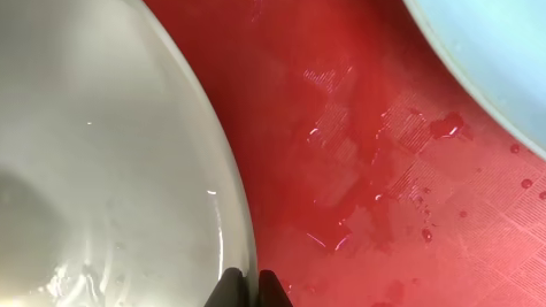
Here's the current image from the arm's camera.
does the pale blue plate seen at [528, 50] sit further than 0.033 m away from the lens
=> Yes.
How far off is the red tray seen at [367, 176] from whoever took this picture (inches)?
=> 4 in.
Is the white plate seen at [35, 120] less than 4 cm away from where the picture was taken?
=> No.
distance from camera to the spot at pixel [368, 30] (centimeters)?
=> 9 cm.
